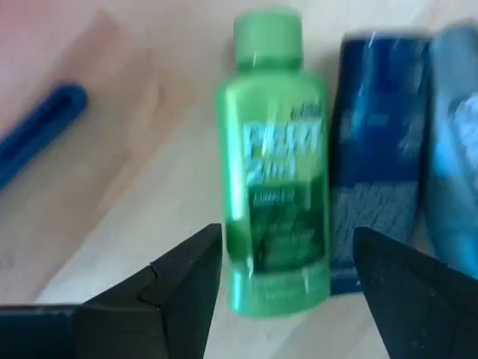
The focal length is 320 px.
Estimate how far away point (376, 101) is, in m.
0.104
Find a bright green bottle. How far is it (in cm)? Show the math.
Location: (272, 171)
Edges: (221, 165), (326, 158)
Size in pixels = √((326 - 221)² + (165 - 158)²) = 105 px
Actual size ≈ 3.4 cm
Depth = focal length · actual size / size in pixels = 320 · 3.4 / 105 = 10.4 cm
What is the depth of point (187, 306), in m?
0.071
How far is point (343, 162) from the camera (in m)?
0.112
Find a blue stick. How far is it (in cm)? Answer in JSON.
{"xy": [7, 159], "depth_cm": 10.2}
